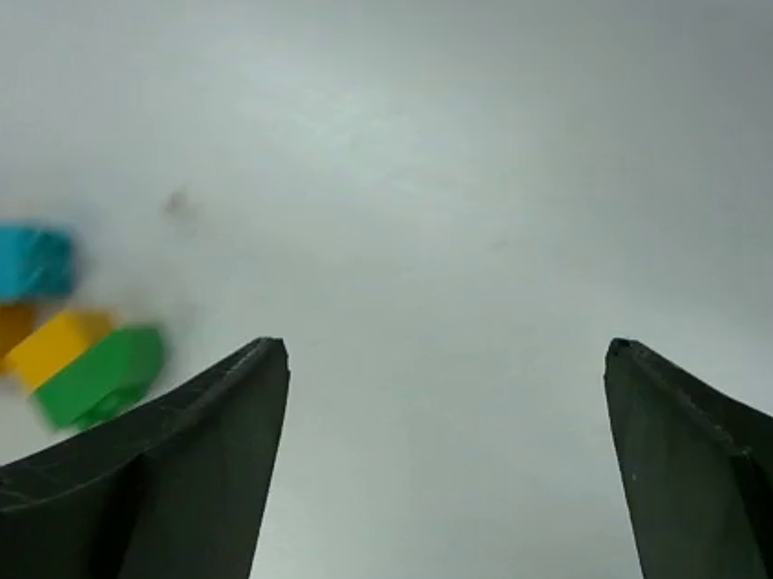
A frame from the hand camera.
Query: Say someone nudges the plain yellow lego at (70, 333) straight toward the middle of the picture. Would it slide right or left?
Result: right
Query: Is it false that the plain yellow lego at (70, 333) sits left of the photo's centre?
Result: no
